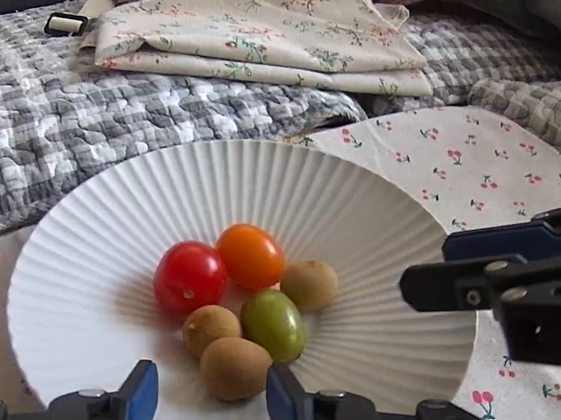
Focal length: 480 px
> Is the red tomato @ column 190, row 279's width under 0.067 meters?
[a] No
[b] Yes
[b]
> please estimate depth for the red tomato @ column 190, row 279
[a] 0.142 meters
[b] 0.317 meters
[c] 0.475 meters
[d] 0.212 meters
[d]
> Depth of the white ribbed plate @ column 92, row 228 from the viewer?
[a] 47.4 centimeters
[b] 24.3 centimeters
[b]
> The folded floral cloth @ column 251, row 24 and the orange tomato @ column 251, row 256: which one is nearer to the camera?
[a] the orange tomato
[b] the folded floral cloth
[a]
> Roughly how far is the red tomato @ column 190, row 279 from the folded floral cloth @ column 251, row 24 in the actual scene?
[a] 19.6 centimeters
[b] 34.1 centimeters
[b]
